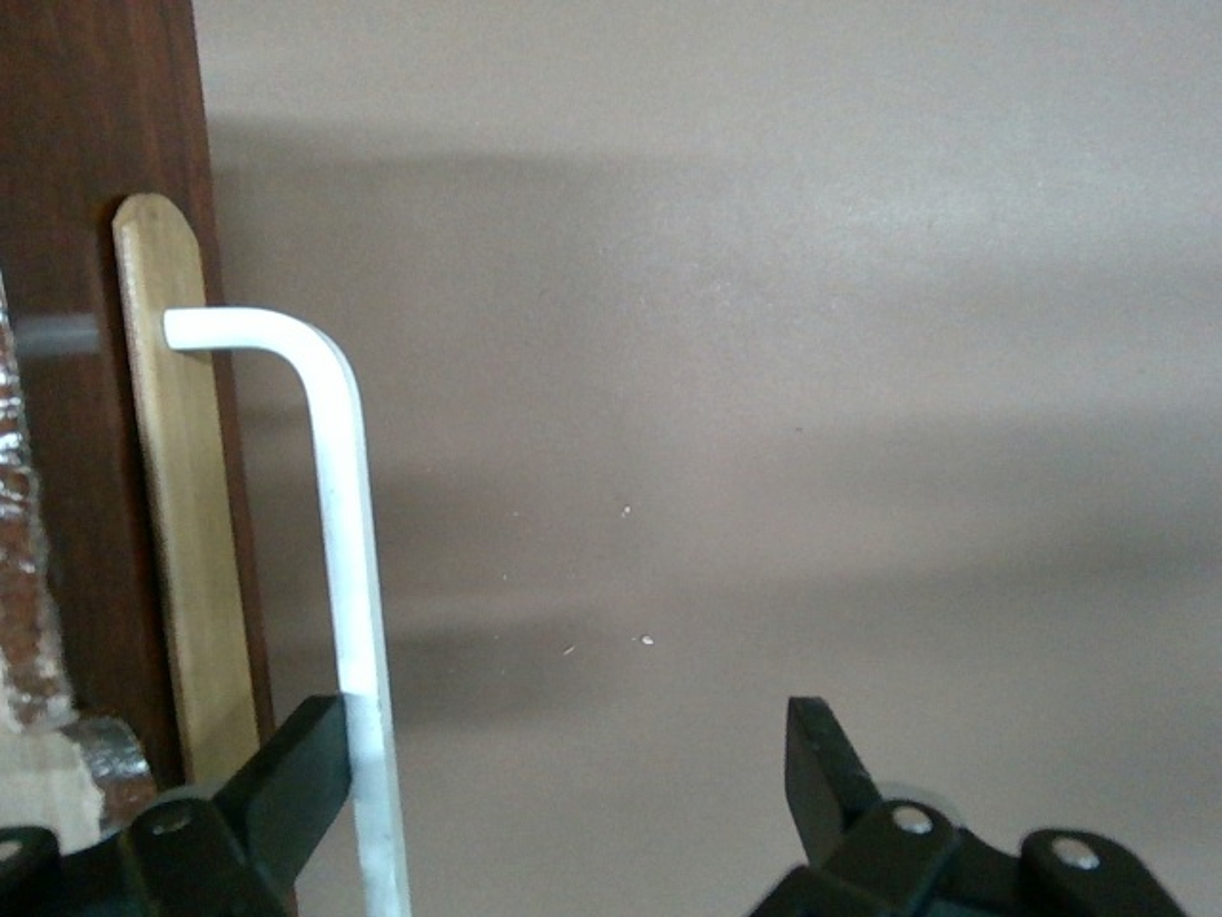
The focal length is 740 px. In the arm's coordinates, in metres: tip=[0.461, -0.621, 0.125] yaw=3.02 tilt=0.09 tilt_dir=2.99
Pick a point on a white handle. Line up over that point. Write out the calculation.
White handle: at (193, 329)
Going straight down, the gripper lands at: (563, 592)
Offset right in the image ≈ -0.070 m
Offset up in the image ≈ 0.092 m
Image right, in the arm's axes = (cos(yaw), sin(yaw)) = (cos(3.02), sin(3.02)) = (-0.993, 0.121)
Image up, in the arm's axes = (-sin(yaw), cos(yaw)) = (-0.121, -0.993)
Move = offset right × image right + offset up × image up = -0.070 × (-0.993, 0.121) + 0.092 × (-0.121, -0.993) = (0.058, -0.100) m
New position = tip + move = (0.461, -0.621) + (0.058, -0.100) = (0.519, -0.721) m
Length of the move = √(0.058² + (-0.100)²) = 0.116 m
Lined up before moving (within 0.02 m)? 0.116 ≥ 0.02, so no
